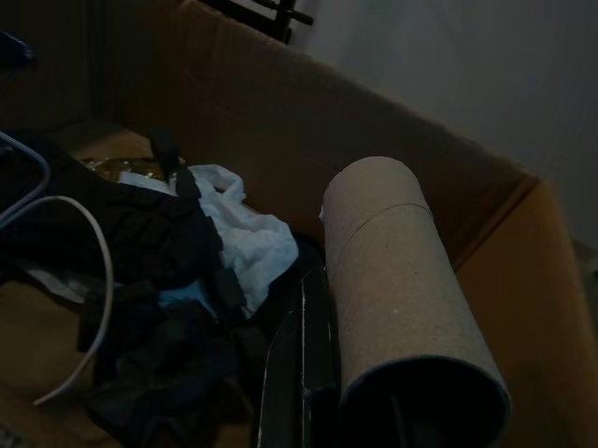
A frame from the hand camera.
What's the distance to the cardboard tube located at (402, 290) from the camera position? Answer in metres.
0.071 metres.
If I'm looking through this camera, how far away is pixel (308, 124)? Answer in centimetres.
31.1 centimetres.
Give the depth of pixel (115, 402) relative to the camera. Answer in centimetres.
18.0 centimetres.
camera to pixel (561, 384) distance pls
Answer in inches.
6.3 inches.
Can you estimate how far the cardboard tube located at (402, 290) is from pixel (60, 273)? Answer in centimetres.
25.9 centimetres.
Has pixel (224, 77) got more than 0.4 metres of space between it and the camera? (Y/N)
N.
